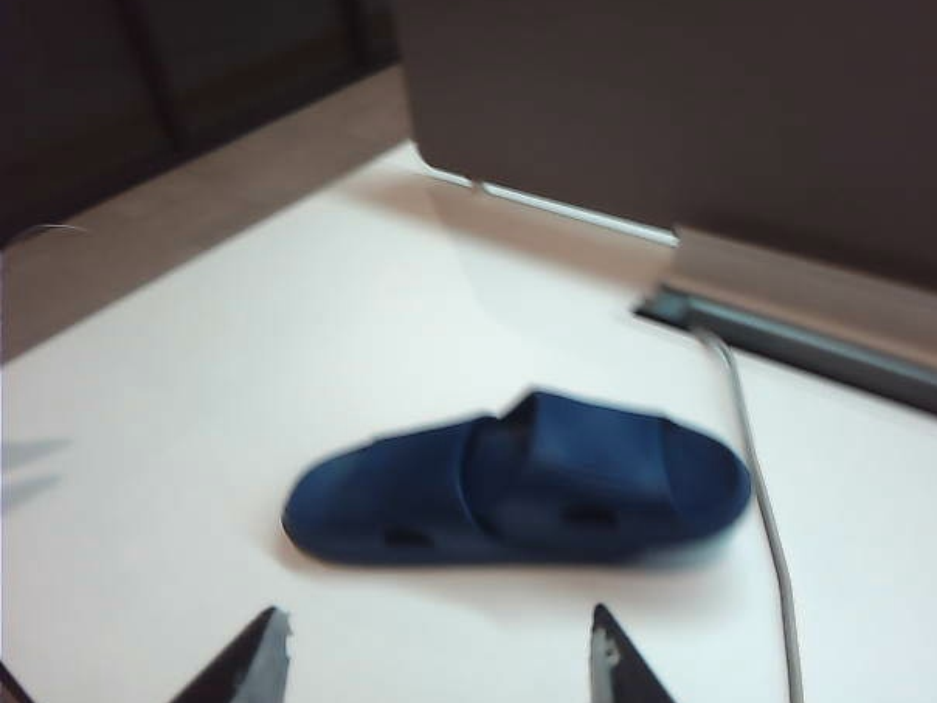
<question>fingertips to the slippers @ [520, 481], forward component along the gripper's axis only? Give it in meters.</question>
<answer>Roughly 0.273 m.</answer>
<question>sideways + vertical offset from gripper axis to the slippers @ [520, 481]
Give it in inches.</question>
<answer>The gripper should go 0.5 in right and 8.8 in down.</answer>
